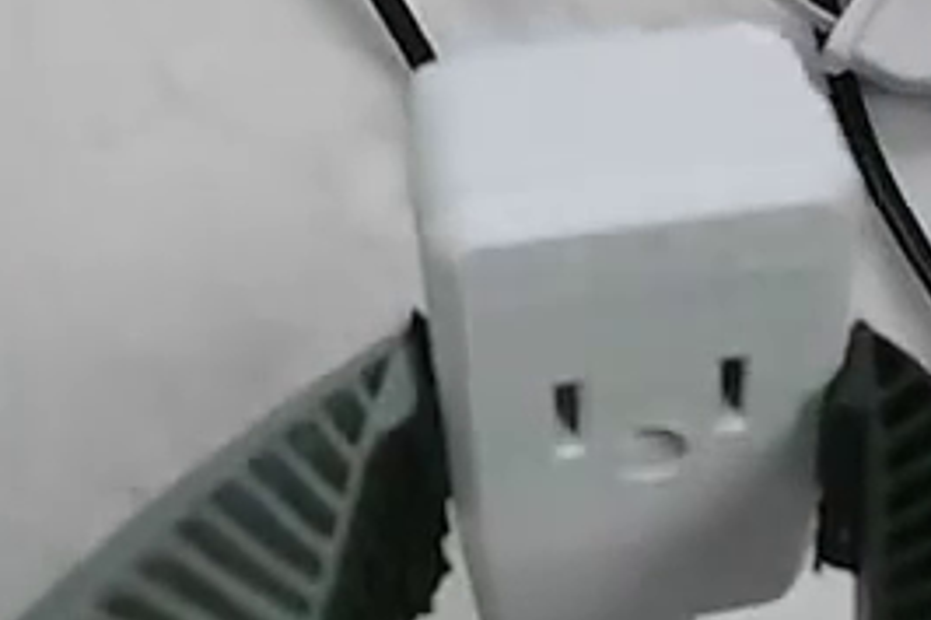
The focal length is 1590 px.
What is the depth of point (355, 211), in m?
0.264
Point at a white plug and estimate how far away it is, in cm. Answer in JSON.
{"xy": [922, 43], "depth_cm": 23.7}
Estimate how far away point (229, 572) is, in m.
0.098
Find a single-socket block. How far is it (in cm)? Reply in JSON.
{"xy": [631, 222], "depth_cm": 10.9}
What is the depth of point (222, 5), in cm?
26.9
